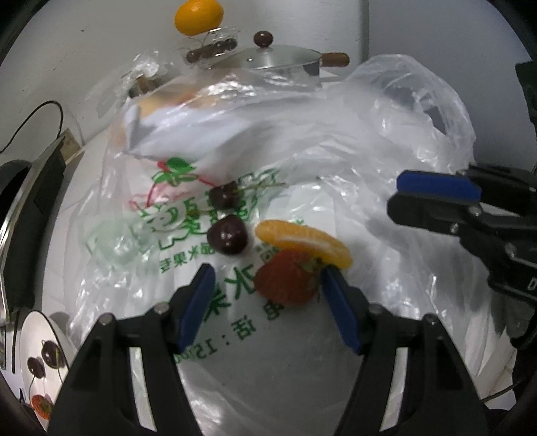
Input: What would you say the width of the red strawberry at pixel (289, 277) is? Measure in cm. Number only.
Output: 3.5
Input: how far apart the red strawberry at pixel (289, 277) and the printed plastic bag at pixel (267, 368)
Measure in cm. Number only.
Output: 5.9
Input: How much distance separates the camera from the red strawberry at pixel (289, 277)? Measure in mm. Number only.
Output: 101
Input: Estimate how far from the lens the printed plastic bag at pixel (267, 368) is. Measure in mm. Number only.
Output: 96
